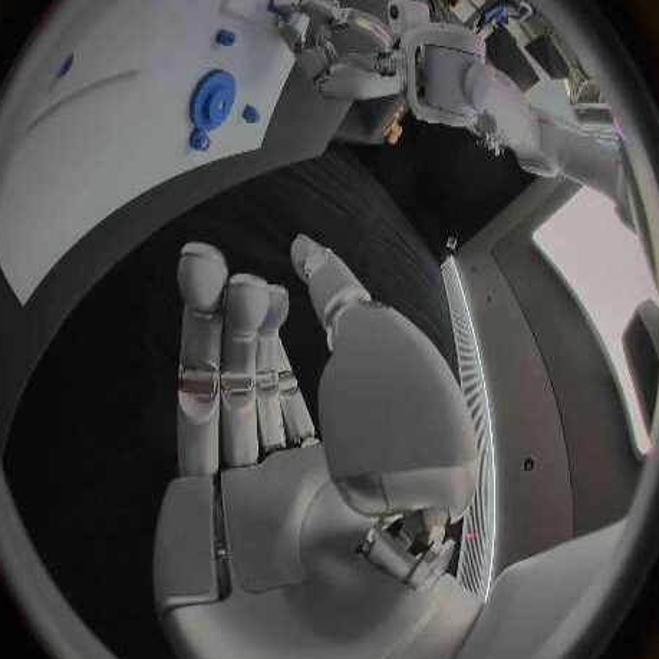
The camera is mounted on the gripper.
distance camera the spot at pixel (391,296) 4.4 feet
Who is nearer to the camera, the spot at pixel (408,188) or the spot at pixel (309,227)? the spot at pixel (309,227)
how far away is the spot at pixel (460,185) from the camera in this shot 6.3 feet
Camera distance of the spot at pixel (445,155)? 5.9 feet
How much distance lies between the spot at pixel (461,270) and the spot at pixel (391,296), point to point? 5.5 feet
How long would a straight line from the spot at pixel (408,188) to the spot at pixel (460,185) be? 2.3 feet
Give me the depth of the spot at pixel (415,190). 7.2 feet
What's the distance between the spot at pixel (309,227) and the spot at pixel (445,155)? 7.1 feet
